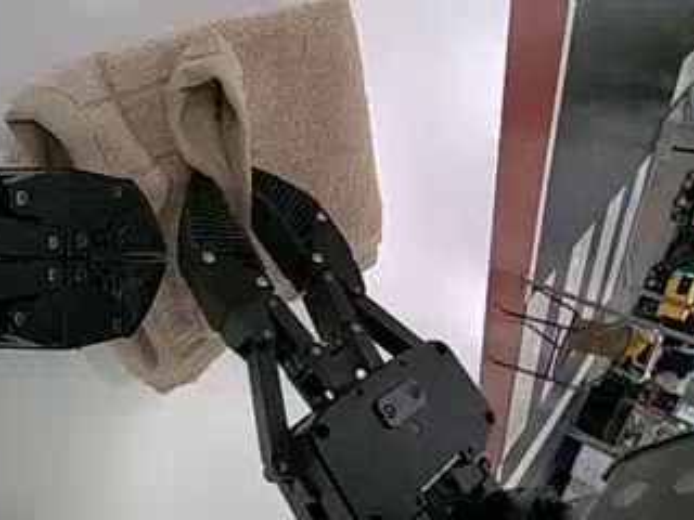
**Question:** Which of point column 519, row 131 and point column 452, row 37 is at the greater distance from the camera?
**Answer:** Point column 519, row 131.

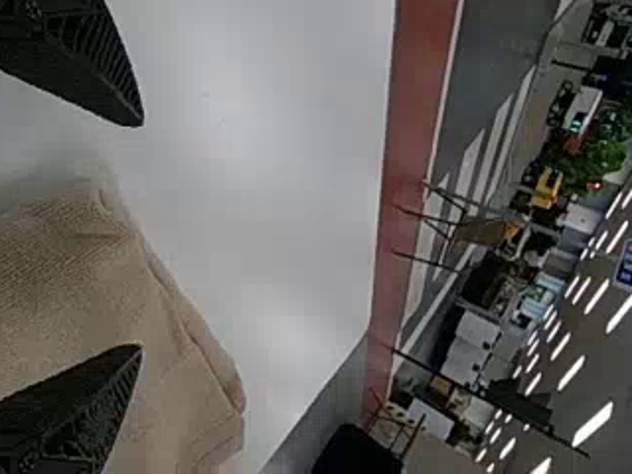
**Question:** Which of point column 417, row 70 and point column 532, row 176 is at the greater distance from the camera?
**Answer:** Point column 532, row 176.

